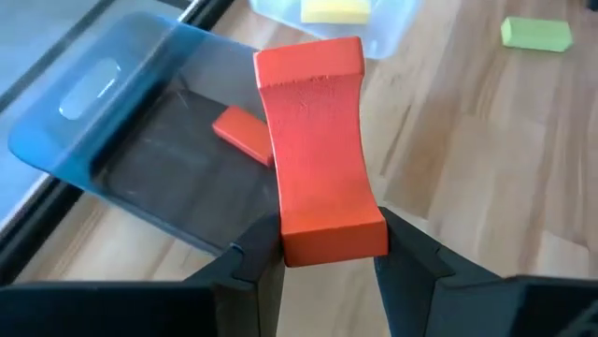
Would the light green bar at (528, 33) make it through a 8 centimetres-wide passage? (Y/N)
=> Y
